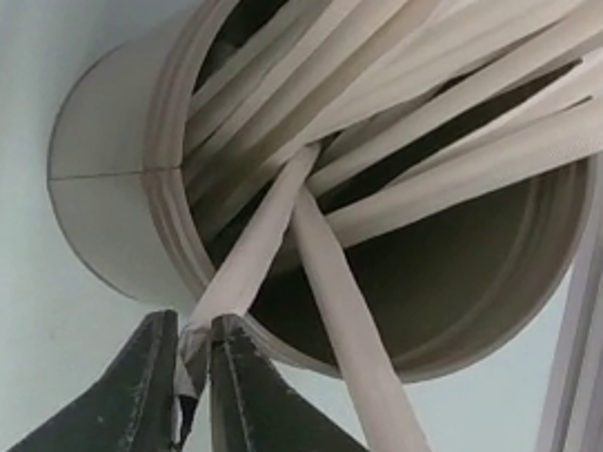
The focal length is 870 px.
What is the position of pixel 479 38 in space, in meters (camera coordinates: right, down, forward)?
(0.041, -0.044, 0.210)

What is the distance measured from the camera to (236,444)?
9.0cm

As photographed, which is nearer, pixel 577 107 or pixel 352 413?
pixel 577 107

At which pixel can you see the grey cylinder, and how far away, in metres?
[134,170], 0.193 metres

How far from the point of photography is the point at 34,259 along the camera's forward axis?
0.306 metres

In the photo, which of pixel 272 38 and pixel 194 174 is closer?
pixel 272 38

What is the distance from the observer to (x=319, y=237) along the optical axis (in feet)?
0.676

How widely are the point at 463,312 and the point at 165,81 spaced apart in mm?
96

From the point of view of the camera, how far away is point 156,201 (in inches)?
7.13

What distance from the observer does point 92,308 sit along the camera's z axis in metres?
0.316

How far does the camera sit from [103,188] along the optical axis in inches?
9.22

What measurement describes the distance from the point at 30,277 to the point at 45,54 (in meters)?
0.081

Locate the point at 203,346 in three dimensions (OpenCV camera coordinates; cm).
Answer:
(-1.6, 1.9, 13.9)

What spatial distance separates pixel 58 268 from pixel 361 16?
0.549 ft

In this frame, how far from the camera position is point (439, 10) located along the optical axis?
18.6cm

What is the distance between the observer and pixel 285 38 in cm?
20.7

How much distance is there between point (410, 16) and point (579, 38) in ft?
0.134

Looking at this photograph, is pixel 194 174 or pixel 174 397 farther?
pixel 194 174
